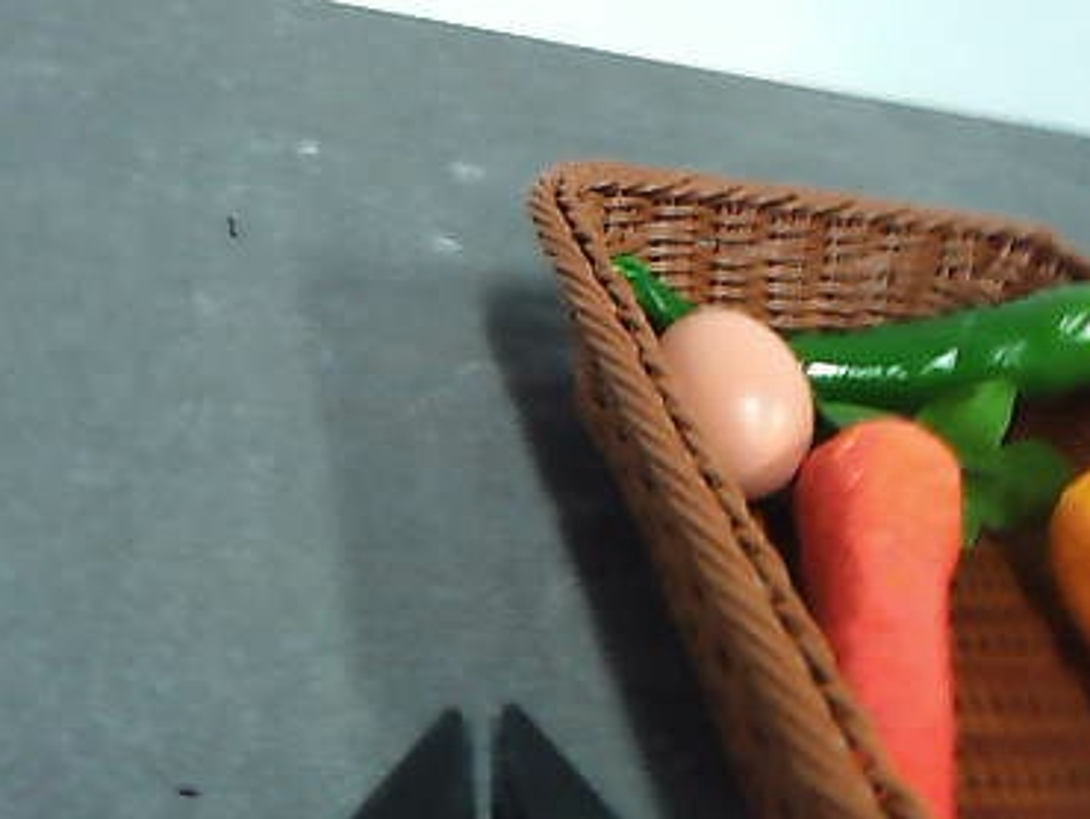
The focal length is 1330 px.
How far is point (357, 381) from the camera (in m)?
0.405
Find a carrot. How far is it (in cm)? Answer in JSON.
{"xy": [882, 602], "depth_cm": 30.0}
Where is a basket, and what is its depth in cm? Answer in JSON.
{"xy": [758, 779], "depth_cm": 26.3}
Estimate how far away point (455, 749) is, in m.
0.110
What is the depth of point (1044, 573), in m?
0.377
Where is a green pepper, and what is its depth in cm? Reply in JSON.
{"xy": [979, 346], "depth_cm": 40.4}
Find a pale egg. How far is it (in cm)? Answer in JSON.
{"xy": [735, 402], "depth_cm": 35.0}
